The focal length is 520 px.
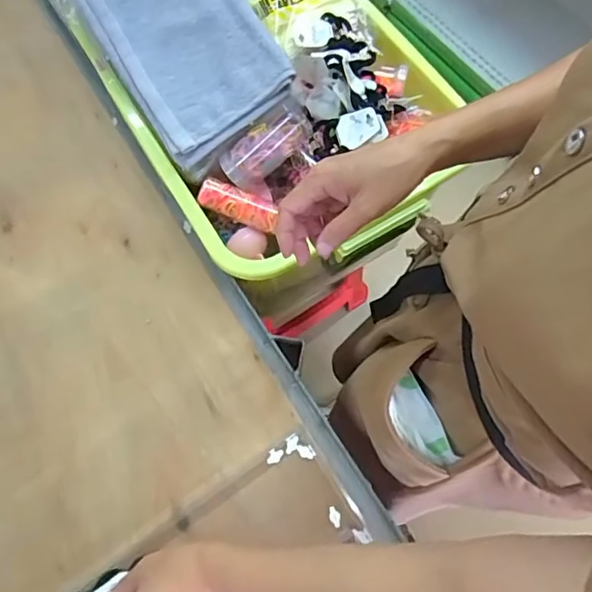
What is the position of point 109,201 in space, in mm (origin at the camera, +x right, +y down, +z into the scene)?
(-241, -123, 647)

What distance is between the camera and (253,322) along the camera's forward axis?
0.610m

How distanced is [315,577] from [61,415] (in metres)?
0.335

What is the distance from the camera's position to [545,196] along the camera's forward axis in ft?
0.847

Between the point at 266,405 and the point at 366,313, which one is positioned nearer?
the point at 266,405

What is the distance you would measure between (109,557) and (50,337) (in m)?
0.237

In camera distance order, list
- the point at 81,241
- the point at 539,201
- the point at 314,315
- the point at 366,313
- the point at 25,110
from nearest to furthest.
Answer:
the point at 539,201, the point at 81,241, the point at 25,110, the point at 314,315, the point at 366,313

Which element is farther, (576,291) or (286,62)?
(286,62)

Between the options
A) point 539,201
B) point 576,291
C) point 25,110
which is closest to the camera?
point 576,291

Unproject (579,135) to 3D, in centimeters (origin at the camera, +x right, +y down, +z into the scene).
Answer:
(13.3, -7.6, 24.0)

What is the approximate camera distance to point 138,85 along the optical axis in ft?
2.085

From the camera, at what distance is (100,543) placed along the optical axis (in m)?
0.530

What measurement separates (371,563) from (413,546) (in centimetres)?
3.0

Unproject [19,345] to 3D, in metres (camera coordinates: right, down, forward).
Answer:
(-0.317, 0.053, 0.591)

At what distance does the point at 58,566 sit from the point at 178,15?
62.8cm

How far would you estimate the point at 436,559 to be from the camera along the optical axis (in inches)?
13.17

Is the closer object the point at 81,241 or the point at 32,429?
the point at 32,429

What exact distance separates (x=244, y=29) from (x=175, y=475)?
20.13 inches

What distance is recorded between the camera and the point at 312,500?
54.2 cm

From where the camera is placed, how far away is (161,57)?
0.621m

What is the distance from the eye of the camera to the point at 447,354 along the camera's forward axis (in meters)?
0.409

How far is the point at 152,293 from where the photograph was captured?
0.614 meters

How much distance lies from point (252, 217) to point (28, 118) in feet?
1.235
